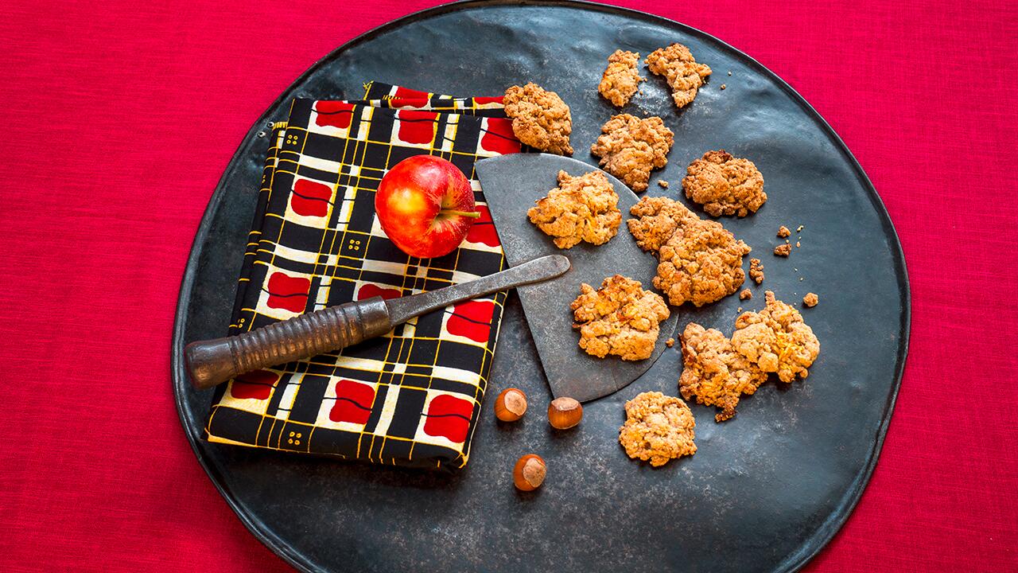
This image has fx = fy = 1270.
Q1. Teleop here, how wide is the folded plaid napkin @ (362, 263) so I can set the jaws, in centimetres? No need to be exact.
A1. 17

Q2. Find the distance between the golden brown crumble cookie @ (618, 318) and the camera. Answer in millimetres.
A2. 796

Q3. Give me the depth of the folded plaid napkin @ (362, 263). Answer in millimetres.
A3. 815

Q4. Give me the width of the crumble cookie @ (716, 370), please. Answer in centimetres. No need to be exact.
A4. 6

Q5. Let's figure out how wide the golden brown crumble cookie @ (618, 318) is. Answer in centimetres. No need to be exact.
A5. 6

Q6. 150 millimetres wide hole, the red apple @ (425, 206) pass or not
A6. Yes.

